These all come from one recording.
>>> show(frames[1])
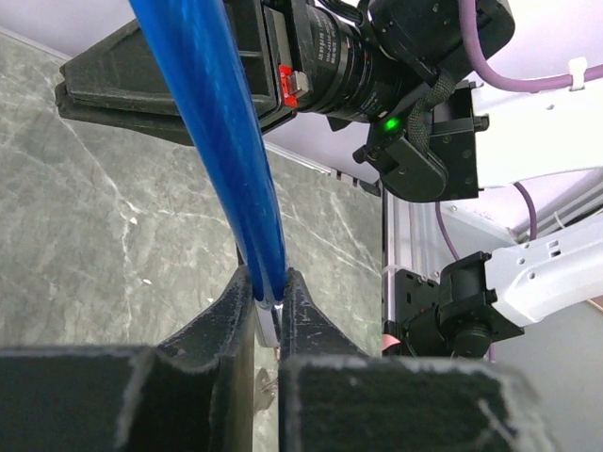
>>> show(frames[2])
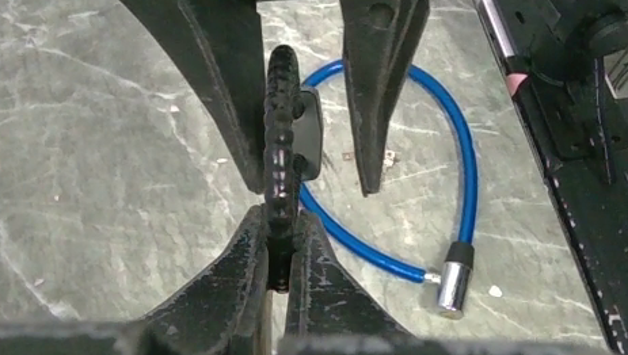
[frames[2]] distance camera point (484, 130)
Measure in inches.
21.4
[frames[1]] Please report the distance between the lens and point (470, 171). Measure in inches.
10.9
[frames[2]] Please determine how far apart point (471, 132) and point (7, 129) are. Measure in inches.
17.5
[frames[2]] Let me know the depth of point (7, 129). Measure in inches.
22.3
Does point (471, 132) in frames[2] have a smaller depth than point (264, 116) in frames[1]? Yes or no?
No.
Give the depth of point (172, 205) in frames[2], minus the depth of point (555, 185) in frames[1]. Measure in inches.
-5.7
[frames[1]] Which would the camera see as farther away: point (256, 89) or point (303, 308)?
point (256, 89)
